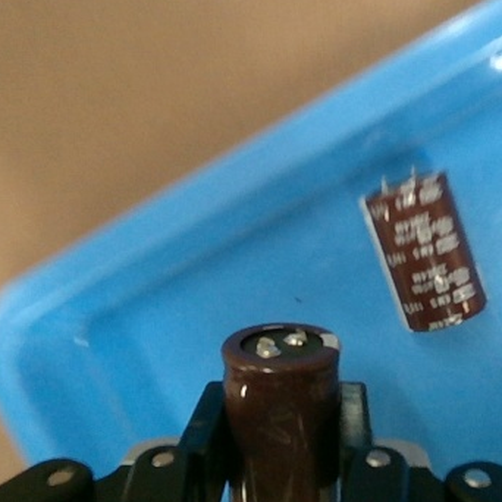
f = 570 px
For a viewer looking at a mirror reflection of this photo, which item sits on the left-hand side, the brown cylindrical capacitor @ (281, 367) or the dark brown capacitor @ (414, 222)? the dark brown capacitor
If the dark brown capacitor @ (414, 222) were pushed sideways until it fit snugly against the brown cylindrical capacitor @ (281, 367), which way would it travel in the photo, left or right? left
